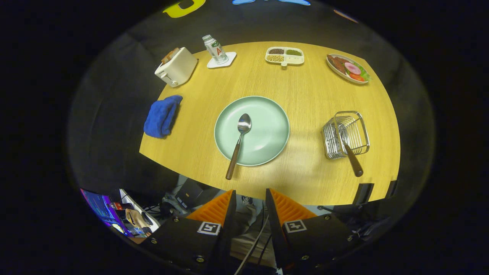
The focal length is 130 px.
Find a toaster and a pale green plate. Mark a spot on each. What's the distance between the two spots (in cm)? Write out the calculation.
Toaster: at (176, 67), depth: about 39.5 cm
Pale green plate: at (267, 131), depth: about 33.5 cm
Offset across the image: about 51.9 cm
Depth offset = 39.5 - 33.5 = 6.0 cm
Straight-line distance = sqrt(offset across the image^2 + depth offset^2) = sqrt(51.9^2 + 6.0^2) = 52.2 cm
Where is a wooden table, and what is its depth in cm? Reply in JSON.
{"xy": [305, 99], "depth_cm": 33.0}
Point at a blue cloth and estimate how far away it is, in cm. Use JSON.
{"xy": [162, 116], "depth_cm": 39.2}
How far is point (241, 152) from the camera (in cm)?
33.9
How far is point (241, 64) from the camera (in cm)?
44.8
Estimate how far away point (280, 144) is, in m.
0.309
